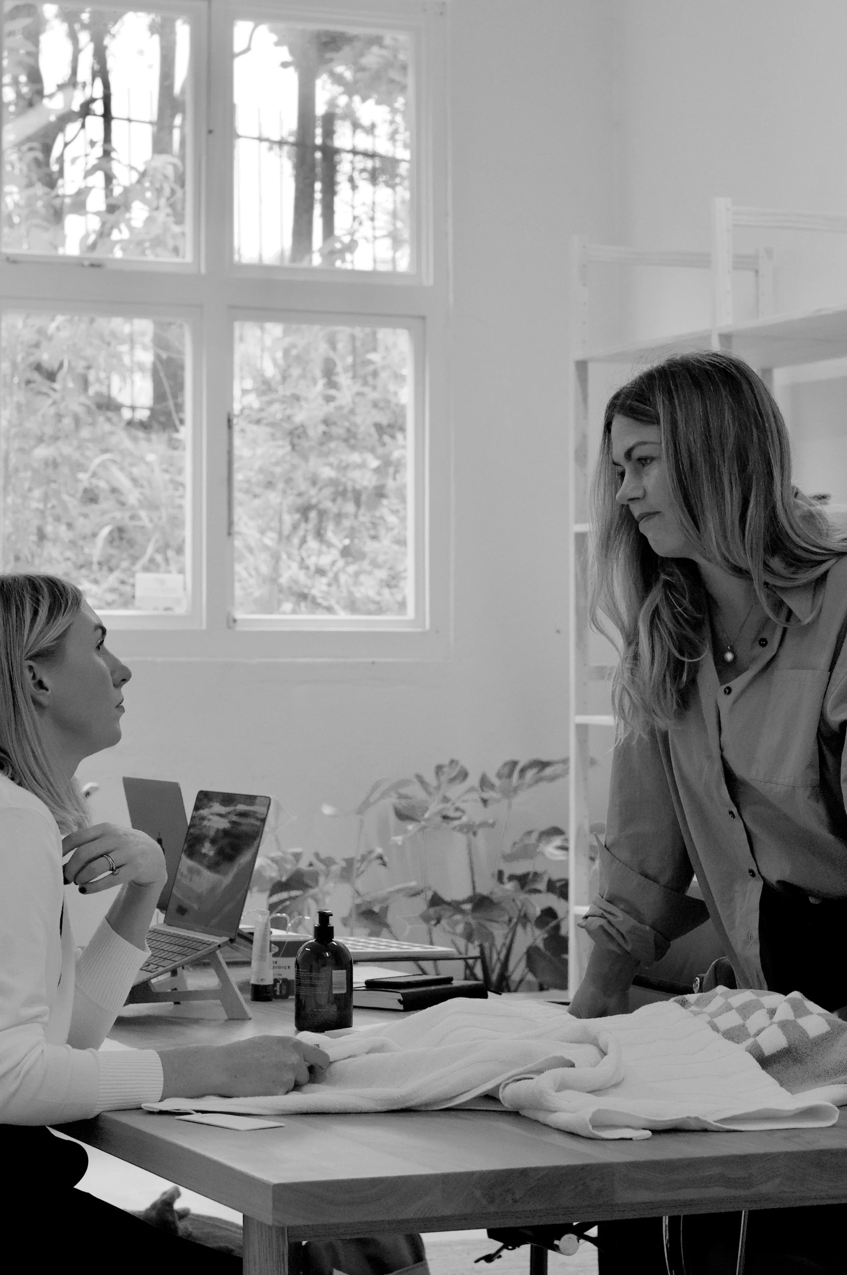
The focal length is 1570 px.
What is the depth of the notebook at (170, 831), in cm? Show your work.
Endpoints: (137, 778), (164, 912)
Real size: about 24.7 cm
Apparent size = sqrt((164 - 137)^2 + (912 - 778)^2) = 137 px
Distance from the camera = focal length * real size / apparent size = 1570 * 24.7 / 137 = 283.1 cm
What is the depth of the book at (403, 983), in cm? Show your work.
Endpoints: (364, 986), (452, 977)
Real size: about 14.0 cm
Apparent size = sqrt((452 - 364)^2 + (986 - 977)^2) = 88 px
Distance from the camera = focal length * real size / apparent size = 1570 * 14.0 / 88 = 249.8 cm
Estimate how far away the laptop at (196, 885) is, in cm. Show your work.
Endpoints: (219, 791), (157, 976)
Real size: about 31.1 cm
Apparent size = sqrt((219 - 157)^2 + (976 - 791)^2) = 195 px
Distance from the camera = focal length * real size / apparent size = 1570 * 31.1 / 195 = 250.4 cm
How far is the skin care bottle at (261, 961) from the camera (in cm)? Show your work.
Endpoints: (261, 910), (261, 1001)
Real size: about 14.3 cm
Apparent size = 1001 - 910 = 91 px
Distance from the camera = focal length * real size / apparent size = 1570 * 14.3 / 91 = 246.7 cm
